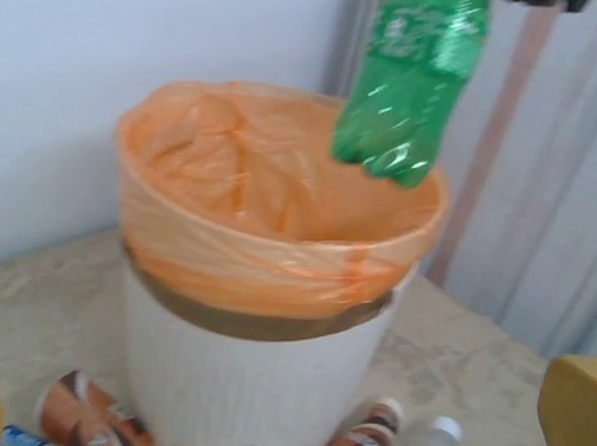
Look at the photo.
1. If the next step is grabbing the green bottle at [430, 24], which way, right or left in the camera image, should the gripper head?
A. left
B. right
B.
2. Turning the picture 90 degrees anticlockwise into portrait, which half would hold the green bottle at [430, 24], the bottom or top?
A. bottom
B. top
B.
